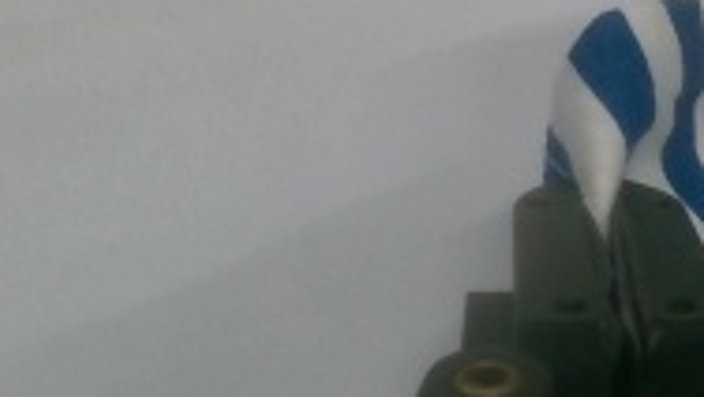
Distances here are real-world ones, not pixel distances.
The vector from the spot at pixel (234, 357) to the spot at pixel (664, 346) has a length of 6 centimeters.
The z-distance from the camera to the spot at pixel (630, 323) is 8 centimeters.
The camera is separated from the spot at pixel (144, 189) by 13 centimeters.
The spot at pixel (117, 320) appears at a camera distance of 12 centimeters.
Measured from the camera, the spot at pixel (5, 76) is 14 centimeters away.
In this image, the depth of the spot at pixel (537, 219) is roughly 9 centimeters.
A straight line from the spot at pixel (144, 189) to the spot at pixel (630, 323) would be 8 centimeters long.
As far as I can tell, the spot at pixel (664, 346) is 7 centimeters from the camera.
